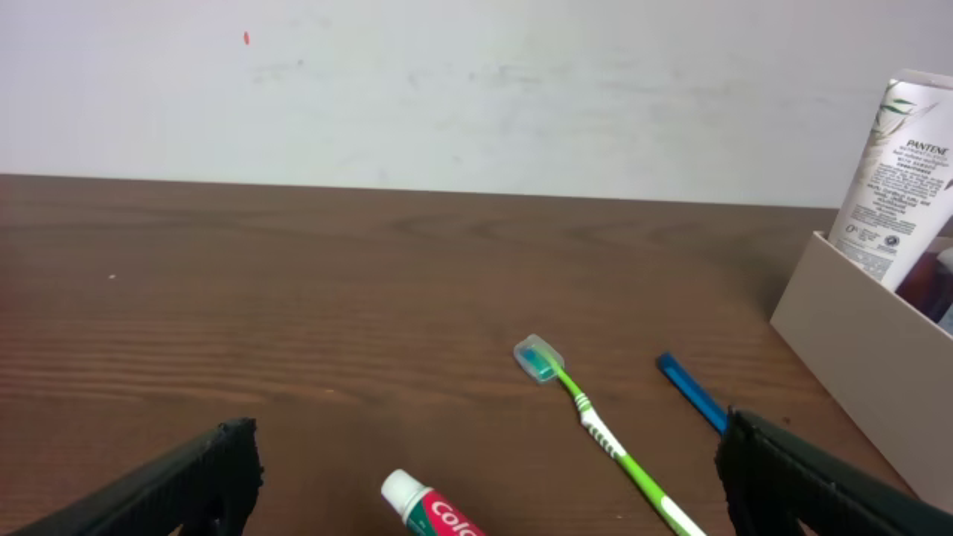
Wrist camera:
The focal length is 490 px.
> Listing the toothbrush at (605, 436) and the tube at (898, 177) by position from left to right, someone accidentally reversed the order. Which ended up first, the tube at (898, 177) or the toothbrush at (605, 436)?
the tube
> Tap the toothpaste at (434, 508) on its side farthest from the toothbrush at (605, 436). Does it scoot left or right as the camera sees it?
right
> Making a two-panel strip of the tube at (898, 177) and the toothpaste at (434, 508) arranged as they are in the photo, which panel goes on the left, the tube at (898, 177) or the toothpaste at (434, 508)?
the toothpaste
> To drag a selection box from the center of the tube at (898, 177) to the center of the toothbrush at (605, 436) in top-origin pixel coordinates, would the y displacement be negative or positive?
positive
